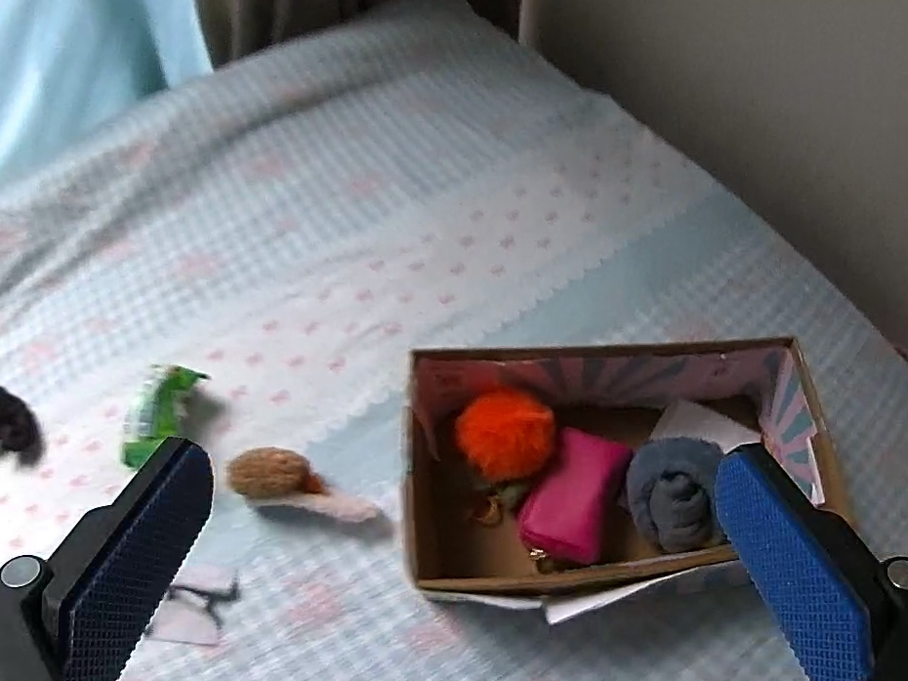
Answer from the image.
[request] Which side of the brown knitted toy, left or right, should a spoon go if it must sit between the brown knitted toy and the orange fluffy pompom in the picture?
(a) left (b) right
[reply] b
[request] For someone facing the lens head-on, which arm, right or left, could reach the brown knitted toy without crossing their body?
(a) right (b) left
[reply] a
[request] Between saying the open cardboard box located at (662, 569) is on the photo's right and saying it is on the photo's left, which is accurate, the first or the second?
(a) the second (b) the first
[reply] b
